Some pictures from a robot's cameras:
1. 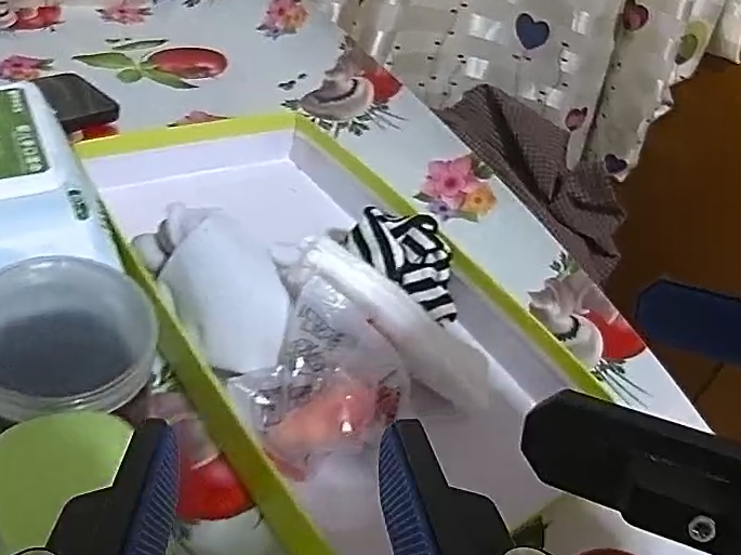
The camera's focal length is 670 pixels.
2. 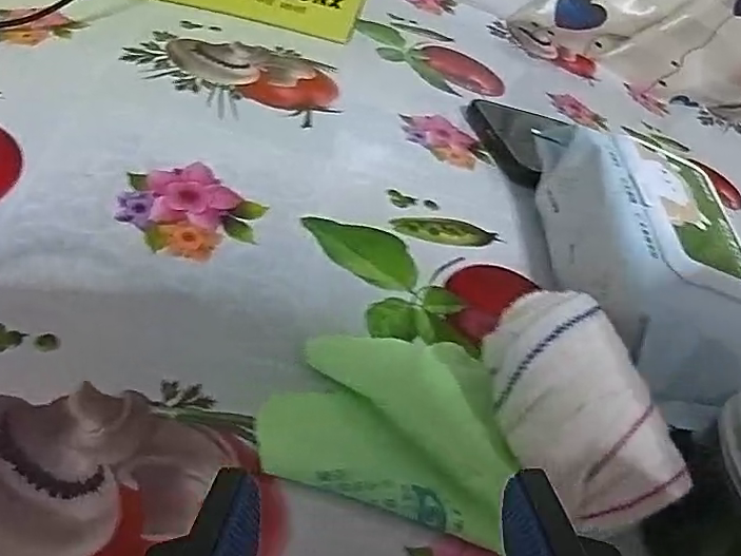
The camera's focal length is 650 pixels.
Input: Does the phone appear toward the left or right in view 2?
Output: right
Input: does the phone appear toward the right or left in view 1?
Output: left
